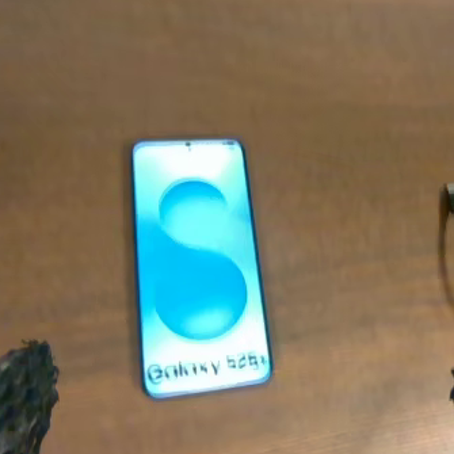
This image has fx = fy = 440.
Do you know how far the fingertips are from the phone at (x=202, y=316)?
17.3 centimeters

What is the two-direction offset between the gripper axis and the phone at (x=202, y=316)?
left by 3.7 centimeters and down by 9.5 centimeters

